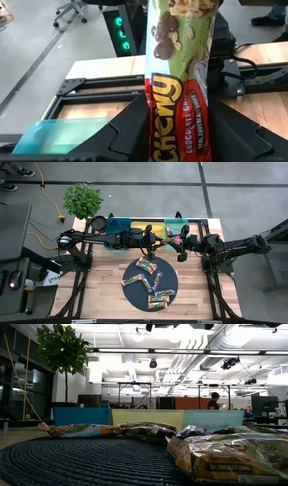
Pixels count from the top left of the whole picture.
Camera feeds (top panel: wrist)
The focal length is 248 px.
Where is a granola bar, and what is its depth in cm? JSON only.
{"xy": [175, 61], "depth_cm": 8.6}
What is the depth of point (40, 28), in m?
3.301
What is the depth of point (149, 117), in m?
0.088
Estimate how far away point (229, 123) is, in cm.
7.5
